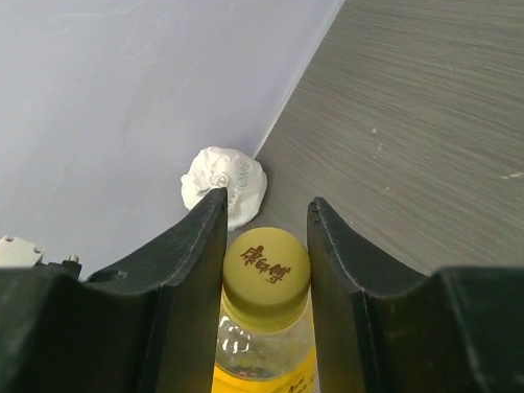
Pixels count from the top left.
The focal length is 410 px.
How wide is the yellow cap from the gripper's point of view? Answer in m. Return JSON.
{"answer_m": 0.026}
Need the farther of the yellow-orange bottle and the yellow cap from the camera. Return JSON.
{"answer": "yellow-orange bottle"}
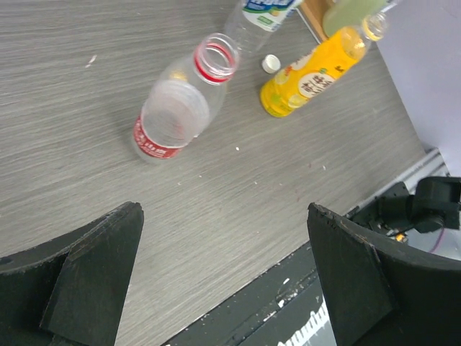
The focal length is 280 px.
How wide is the bottle at column 305, row 78 from the gripper's point of view? Answer in m. Return JSON.
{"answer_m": 0.051}
Need the farther of the red label and the bottle at column 305, row 78 from the camera. Return JSON.
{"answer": "bottle"}
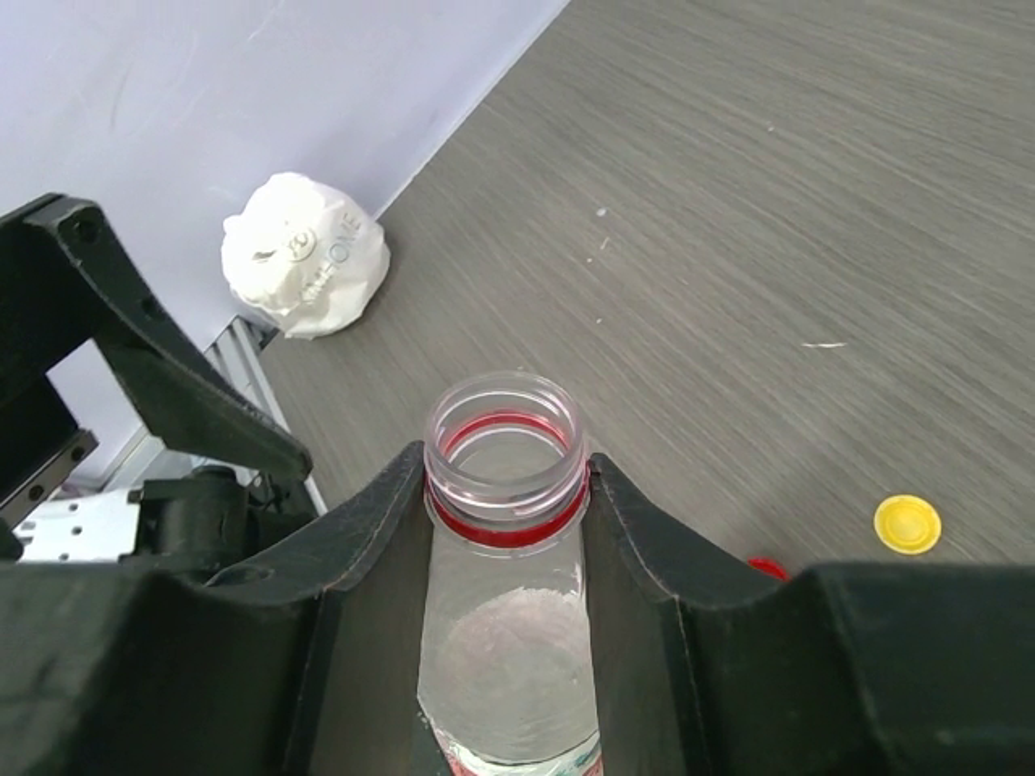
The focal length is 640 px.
How wide is the white cloth from the gripper's point of view? Answer in m. Return JSON.
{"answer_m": 0.142}
Need the farther of the white cloth and the bottle from the camera. Return JSON.
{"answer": "white cloth"}
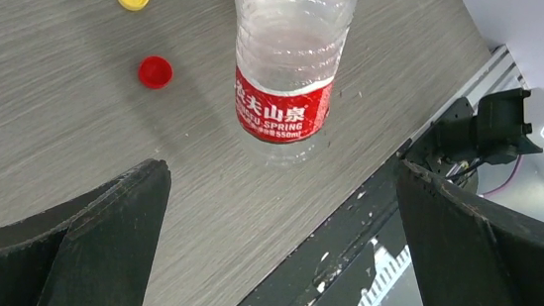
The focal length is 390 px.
How wide is the red cap from the gripper's point of view? Answer in m. Return JSON.
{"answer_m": 0.033}
Need the farther of the red label and the red cap from the camera. Return JSON.
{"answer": "red cap"}
